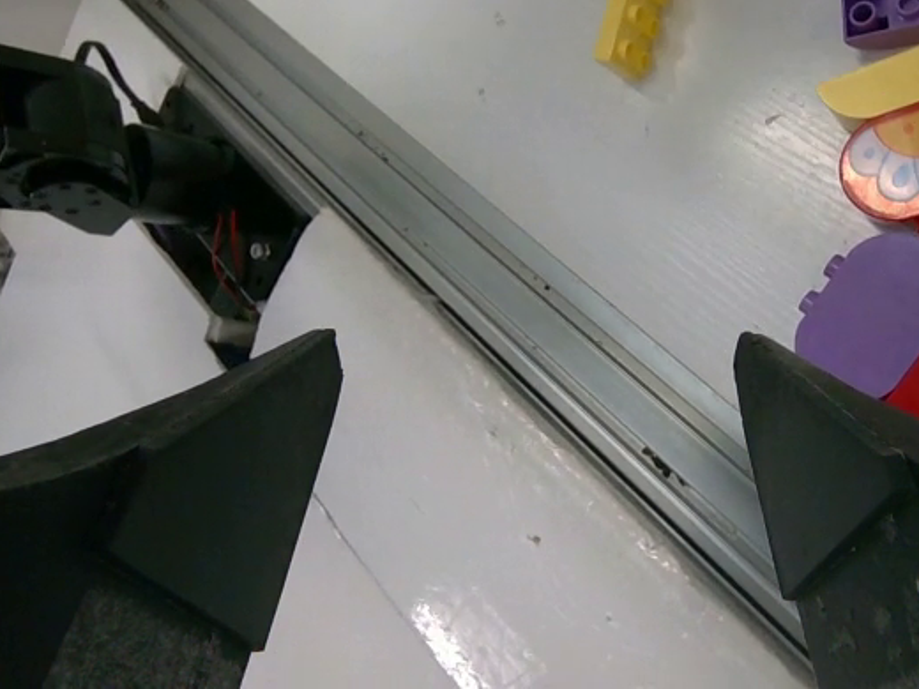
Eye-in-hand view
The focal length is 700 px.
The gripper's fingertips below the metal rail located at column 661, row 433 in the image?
No.

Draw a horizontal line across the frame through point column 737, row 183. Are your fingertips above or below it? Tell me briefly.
In the frame, the fingertips are below point column 737, row 183.

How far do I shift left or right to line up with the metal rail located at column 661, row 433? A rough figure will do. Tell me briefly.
Looks like 2 in to the right.

